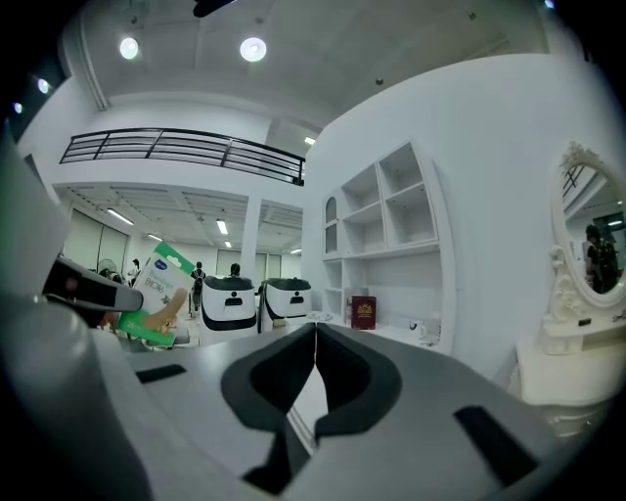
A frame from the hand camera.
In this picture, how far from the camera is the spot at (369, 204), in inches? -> 50.7in.
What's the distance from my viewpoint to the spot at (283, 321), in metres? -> 1.341m.
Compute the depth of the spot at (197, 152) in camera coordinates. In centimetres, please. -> 215.7cm.
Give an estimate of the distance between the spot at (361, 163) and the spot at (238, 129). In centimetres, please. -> 341.8cm.
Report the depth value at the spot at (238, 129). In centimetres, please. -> 280.9cm.
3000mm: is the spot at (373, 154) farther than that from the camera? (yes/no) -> No.
